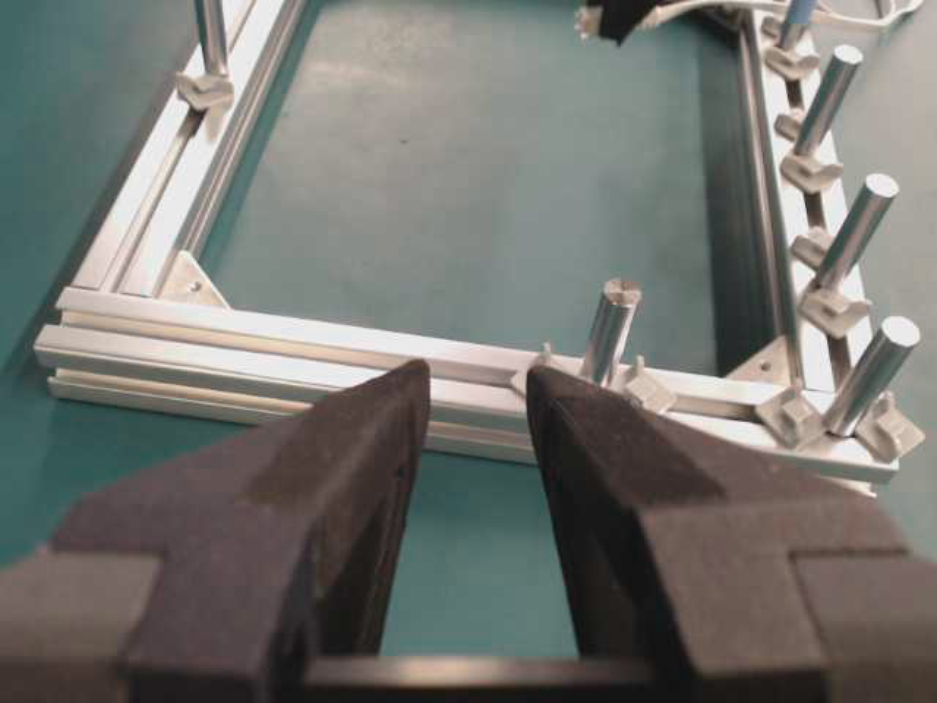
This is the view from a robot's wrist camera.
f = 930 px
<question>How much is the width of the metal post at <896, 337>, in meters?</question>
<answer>0.012 m.</answer>
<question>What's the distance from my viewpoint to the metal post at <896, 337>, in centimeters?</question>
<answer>28.7 cm.</answer>
